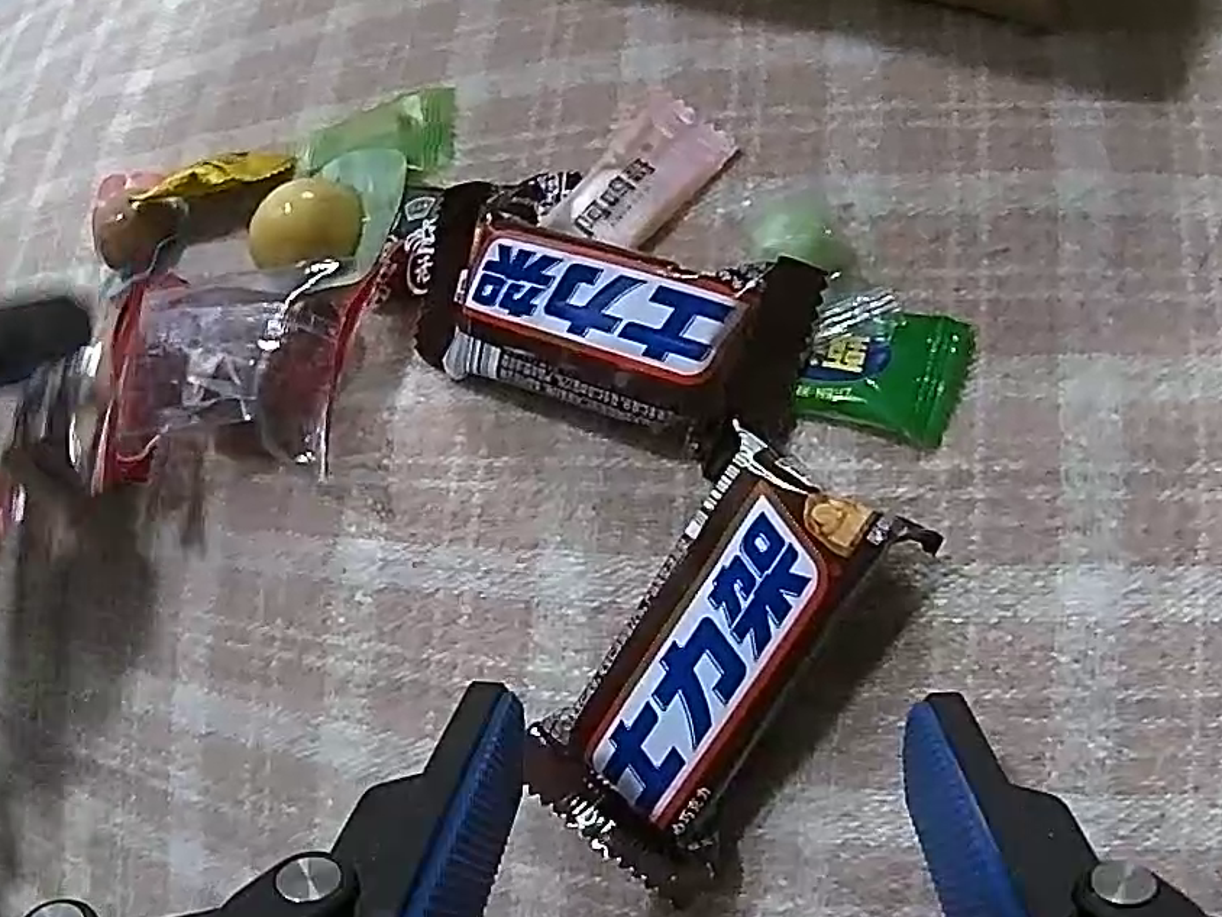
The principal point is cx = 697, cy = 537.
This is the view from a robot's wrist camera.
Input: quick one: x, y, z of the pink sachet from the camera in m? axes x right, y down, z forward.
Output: (-0.012, -0.062, 0.177)
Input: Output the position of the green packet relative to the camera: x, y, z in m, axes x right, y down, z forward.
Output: (0.031, -0.018, 0.154)
